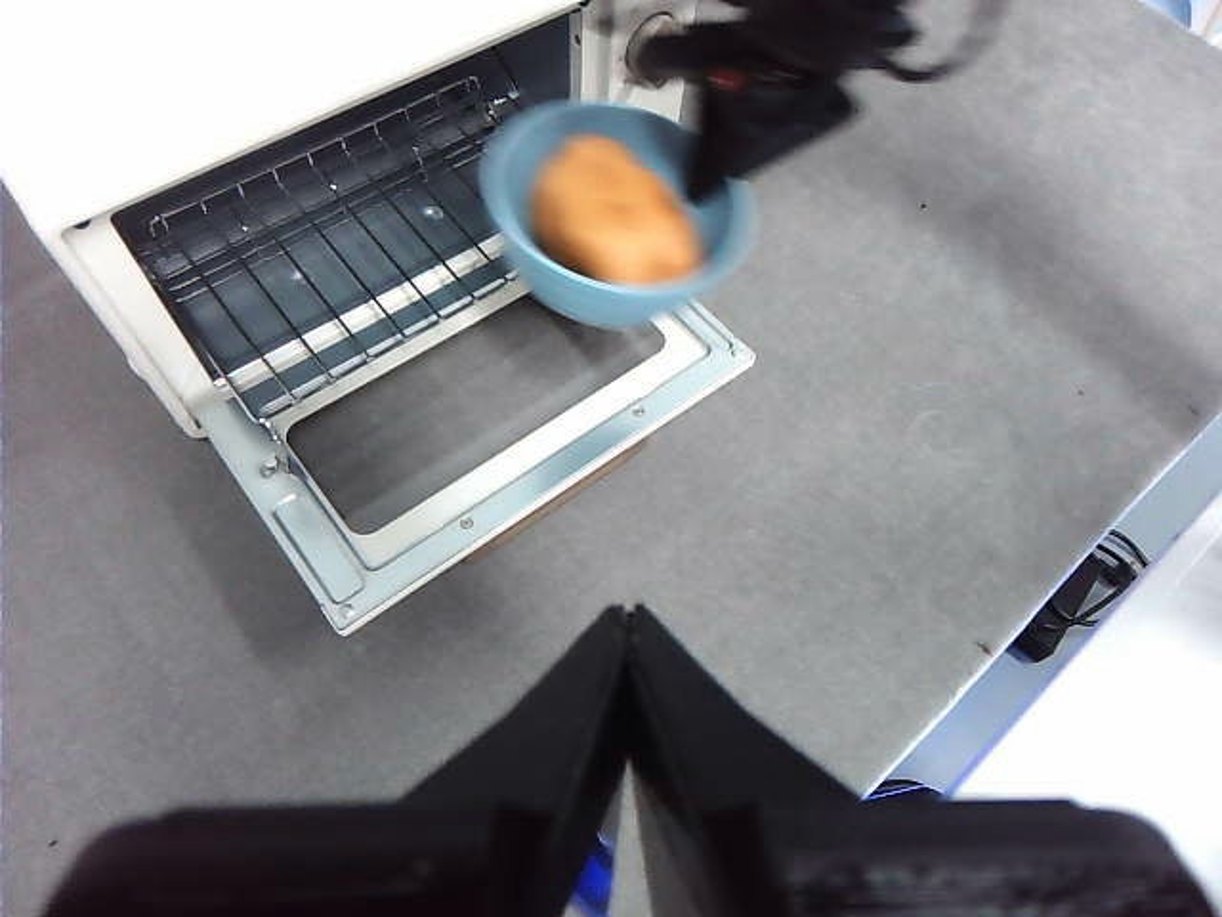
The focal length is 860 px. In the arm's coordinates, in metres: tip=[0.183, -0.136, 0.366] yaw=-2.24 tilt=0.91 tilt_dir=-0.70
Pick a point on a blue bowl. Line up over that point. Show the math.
Blue bowl: at (531, 134)
Going straight down, the gripper lands at: (599, 901)
Error right in the picture ≈ -0.041 m
Error up in the picture ≈ 0.345 m
Picture right, in the arm's axes = (cos(yaw), sin(yaw)) = (cos(-2.24), sin(-2.24)) = (-0.620, -0.784)
Picture up, in the arm's axes = (-sin(yaw), cos(yaw)) = (0.784, -0.620)
Move = error right × picture right + error up × picture up = -0.041 × (-0.620, -0.784) + 0.345 × (0.784, -0.620) = (0.296, -0.182) m
Goal = tip + move = (0.183, -0.136) + (0.296, -0.182) = (0.479, -0.318) m
Distance to move = √(0.296² + (-0.182)²) = 0.347 m
Lined up before moving (within 0.02 m)? 0.347 ≥ 0.02, so no
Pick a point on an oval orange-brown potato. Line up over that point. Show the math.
Oval orange-brown potato: at (608, 218)
Going straight down, the gripper lands at: (599, 901)
Error right in the picture ≈ -0.001 m
Error up in the picture ≈ 0.291 m
Picture right, in the arm's axes = (cos(yaw), sin(yaw)) = (cos(-2.24), sin(-2.24)) = (-0.620, -0.784)
Picture up, in the arm's axes = (-sin(yaw), cos(yaw)) = (0.784, -0.620)
Move = error right × picture right + error up × picture up = -0.001 × (-0.620, -0.784) + 0.291 × (0.784, -0.620) = (0.229, -0.180) m
Goal = tip + move = (0.183, -0.136) + (0.229, -0.180) = (0.412, -0.316) m
Distance to move = √(0.229² + (-0.180)²) = 0.291 m
Lined up before moving (within 0.02 m)? 0.291 ≥ 0.02, so no
